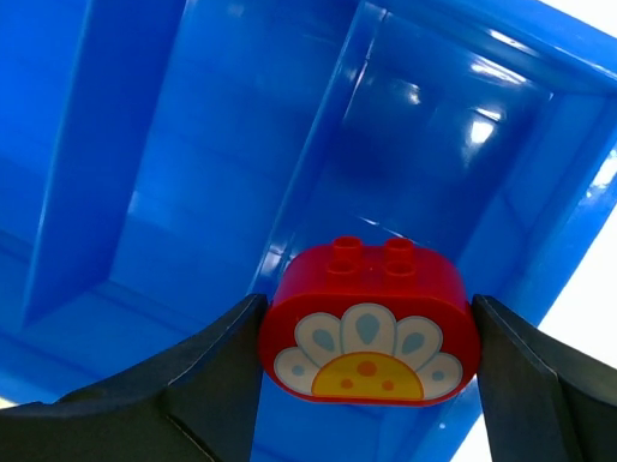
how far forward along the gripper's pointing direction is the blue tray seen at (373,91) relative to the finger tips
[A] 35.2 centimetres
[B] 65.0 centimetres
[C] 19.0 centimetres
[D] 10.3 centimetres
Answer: D
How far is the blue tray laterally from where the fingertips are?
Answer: Right: 0.2 centimetres
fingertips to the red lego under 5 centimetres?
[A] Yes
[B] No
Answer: A
